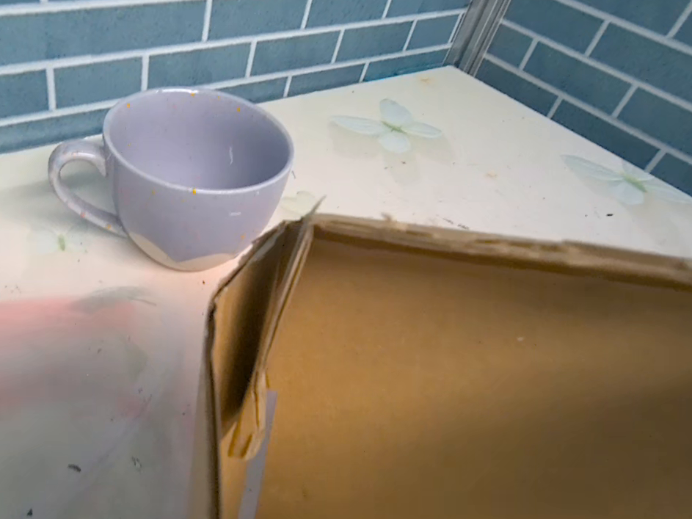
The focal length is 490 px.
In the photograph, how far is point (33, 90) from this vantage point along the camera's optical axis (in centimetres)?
37.5

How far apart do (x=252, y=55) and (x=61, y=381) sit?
0.409 metres

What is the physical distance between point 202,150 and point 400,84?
1.146ft

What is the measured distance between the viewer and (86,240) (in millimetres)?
307

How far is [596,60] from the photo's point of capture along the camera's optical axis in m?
0.727

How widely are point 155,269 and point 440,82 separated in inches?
19.10

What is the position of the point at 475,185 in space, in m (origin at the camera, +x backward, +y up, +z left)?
(-0.526, 0.061, -0.109)

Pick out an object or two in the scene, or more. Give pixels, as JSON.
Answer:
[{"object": "lilac ceramic cup", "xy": [196, 176]}]

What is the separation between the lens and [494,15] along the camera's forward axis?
77.6 centimetres

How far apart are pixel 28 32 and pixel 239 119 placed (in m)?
0.187

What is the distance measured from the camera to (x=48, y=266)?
281 mm

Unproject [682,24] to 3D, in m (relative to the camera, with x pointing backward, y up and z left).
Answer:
(-0.675, 0.225, -0.328)

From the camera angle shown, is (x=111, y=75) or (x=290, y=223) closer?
(x=290, y=223)

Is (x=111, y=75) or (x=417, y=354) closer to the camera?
(x=417, y=354)

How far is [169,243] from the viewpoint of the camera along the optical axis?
29.4 cm

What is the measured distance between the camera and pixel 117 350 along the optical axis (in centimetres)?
25.7

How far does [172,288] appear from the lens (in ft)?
0.991

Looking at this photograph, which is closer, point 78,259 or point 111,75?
point 78,259
